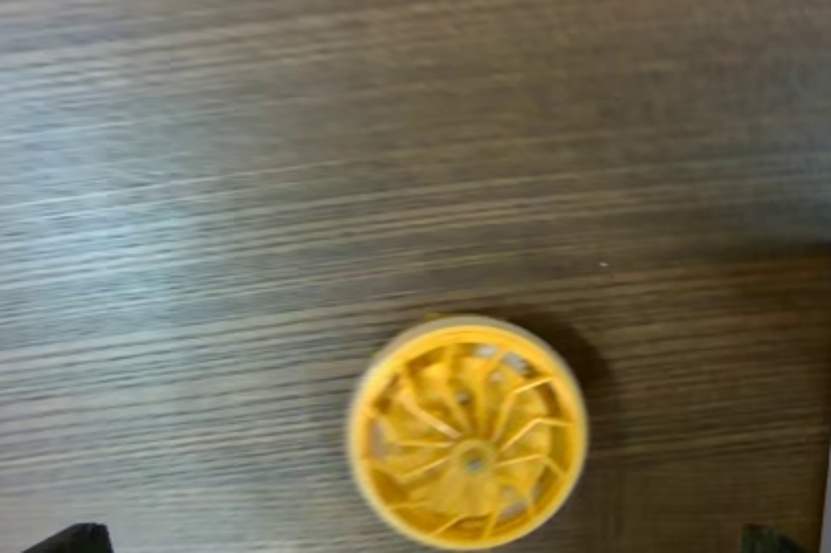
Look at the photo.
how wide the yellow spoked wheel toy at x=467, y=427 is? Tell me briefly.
About 5.1 cm across.

